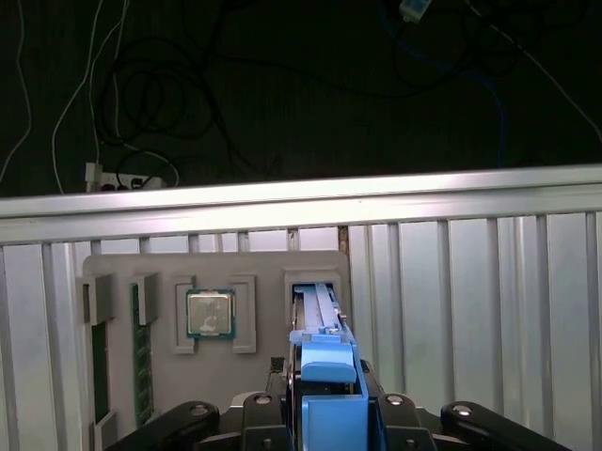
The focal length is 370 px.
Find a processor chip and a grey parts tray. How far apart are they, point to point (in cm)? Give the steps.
Processor chip: pixel (210, 315), depth ≈ 27.9 cm
Grey parts tray: pixel (210, 370), depth ≈ 29.2 cm
Gap in the image plane ≈ 4.7 cm
Depth gap = 29.2 - 27.9 = 1.3 cm
Distance = √(gap in the image plane² + depth gap²) = √(4.7² + 1.3²) = 4.9 cm
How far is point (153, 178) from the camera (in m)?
1.139
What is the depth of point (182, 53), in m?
1.127
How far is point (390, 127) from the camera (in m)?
1.133
